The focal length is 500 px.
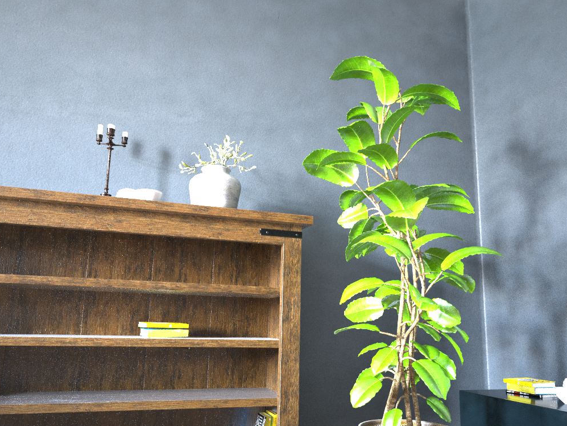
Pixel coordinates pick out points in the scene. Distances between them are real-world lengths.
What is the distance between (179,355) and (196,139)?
43.6 inches

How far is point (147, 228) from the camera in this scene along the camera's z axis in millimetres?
2094

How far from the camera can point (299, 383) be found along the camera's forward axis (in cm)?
261

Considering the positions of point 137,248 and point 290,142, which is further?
point 290,142

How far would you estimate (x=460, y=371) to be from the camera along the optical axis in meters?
2.94

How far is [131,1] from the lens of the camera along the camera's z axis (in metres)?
2.72

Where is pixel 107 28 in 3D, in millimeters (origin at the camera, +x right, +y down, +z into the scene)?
(-915, -961, 2645)

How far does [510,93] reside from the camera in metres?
3.05

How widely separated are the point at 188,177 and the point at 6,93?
36.9 inches

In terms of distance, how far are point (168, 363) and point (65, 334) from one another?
481mm

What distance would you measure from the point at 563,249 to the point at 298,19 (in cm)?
196

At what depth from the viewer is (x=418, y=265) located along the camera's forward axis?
1839 millimetres

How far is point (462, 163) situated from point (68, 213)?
2375 mm

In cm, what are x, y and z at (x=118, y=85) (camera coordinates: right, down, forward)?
(-85, -65, 260)

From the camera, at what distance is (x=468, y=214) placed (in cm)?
318

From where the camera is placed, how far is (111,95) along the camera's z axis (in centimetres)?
258

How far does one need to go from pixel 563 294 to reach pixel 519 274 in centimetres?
31

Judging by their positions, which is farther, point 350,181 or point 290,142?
point 290,142

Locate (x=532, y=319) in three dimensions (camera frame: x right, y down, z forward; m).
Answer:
(1.35, 0.57, 2.72)

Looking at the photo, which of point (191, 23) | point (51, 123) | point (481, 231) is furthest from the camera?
point (481, 231)

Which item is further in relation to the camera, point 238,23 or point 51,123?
point 238,23

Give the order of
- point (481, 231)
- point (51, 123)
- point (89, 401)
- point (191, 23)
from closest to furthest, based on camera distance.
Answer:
point (89, 401) → point (51, 123) → point (191, 23) → point (481, 231)

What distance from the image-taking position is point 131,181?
253 centimetres
